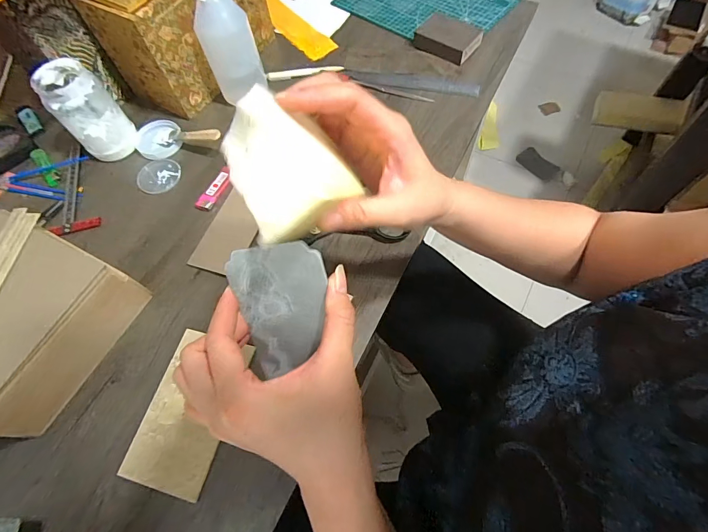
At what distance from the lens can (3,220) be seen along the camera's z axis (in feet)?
1.419

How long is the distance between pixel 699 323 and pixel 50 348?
527mm

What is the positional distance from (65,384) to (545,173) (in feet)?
4.997

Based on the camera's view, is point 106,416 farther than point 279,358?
Yes

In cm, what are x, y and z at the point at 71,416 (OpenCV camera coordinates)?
(-31.6, 16.8, 41.0)

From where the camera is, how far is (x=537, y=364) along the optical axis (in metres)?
0.282

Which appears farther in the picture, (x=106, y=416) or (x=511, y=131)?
(x=511, y=131)

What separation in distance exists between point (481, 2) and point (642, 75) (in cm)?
133.5

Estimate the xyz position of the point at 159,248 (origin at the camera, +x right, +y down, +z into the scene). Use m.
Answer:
(-0.265, -0.024, 0.502)

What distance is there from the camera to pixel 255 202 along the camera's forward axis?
7.79 inches

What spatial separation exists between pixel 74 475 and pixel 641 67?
2.216m

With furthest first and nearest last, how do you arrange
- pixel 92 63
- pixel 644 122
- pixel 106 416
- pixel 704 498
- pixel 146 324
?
1. pixel 644 122
2. pixel 92 63
3. pixel 146 324
4. pixel 106 416
5. pixel 704 498

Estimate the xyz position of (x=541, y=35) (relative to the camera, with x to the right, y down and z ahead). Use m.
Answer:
(0.881, -1.087, 1.731)

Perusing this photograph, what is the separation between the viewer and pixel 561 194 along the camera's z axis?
1.395 metres

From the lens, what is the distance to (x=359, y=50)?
66.7 cm

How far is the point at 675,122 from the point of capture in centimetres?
118.7

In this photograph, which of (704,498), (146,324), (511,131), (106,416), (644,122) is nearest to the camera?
(704,498)

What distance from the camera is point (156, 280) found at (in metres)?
0.477

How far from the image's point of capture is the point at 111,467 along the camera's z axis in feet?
1.266

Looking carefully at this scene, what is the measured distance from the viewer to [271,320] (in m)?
0.252

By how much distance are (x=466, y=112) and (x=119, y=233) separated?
55.2 cm

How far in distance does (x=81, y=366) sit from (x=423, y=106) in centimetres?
58.3
